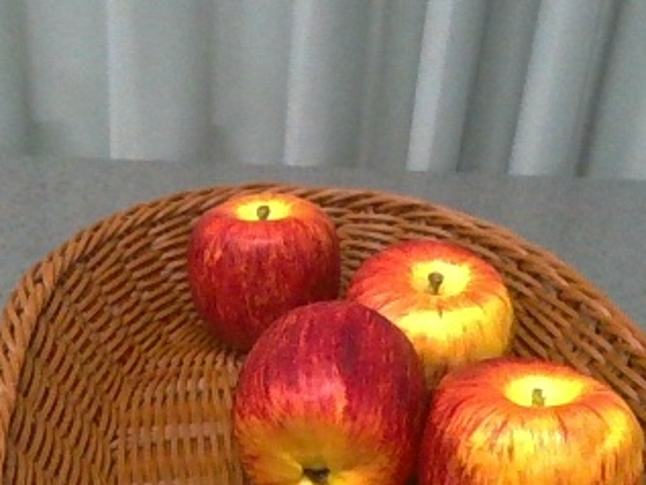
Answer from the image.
Between pixel (35, 100) and pixel (15, 394), the greater distance from the camera belongs to pixel (35, 100).
In this image, the depth of pixel (486, 322) is roughly 313 mm.
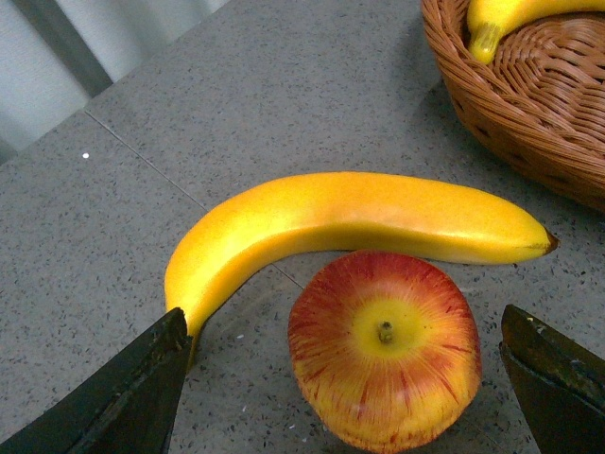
Between pixel (331, 309) and pixel (199, 274), the greater distance from the camera belongs to pixel (199, 274).
In this image, the depth of pixel (166, 56) is roughly 326 mm.
